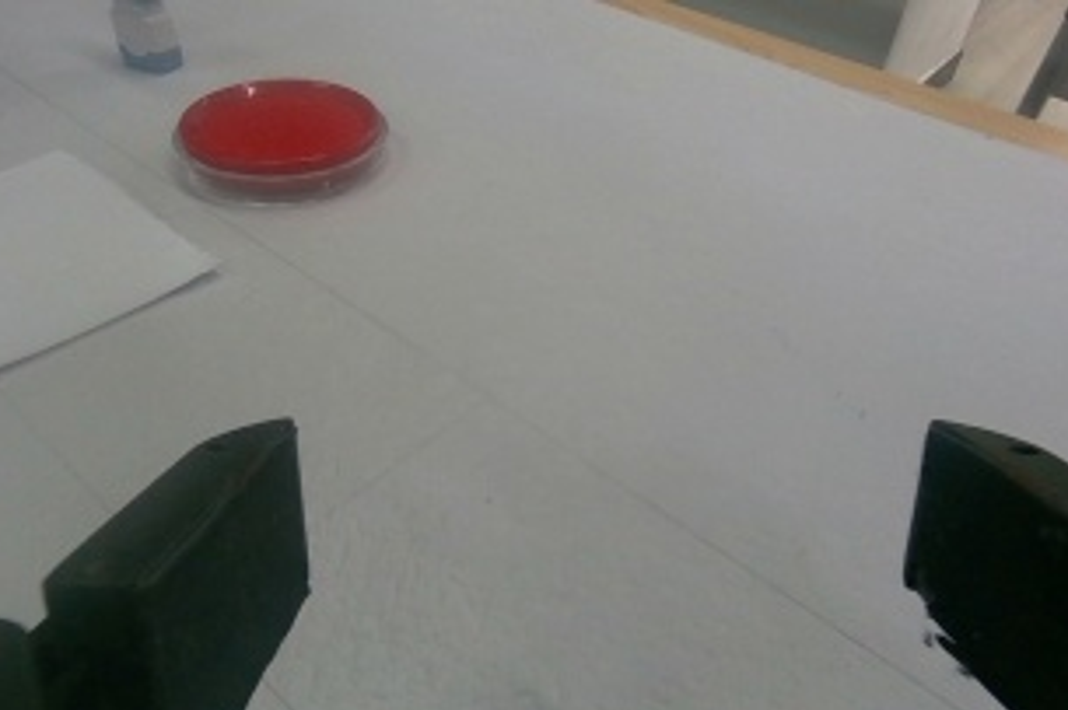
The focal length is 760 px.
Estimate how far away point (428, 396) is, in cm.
21.3
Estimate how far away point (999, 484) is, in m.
0.081
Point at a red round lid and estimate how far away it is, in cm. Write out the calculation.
Pixel: (274, 127)
Opposite edges: (180, 127), (383, 127)
Size in pixels = 383 - 180 = 203 px
Real size ≈ 7.5 cm
Depth = focal length * real size / size in pixels = 760 * 7.5 / 203 = 28.1 cm
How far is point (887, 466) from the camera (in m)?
0.205
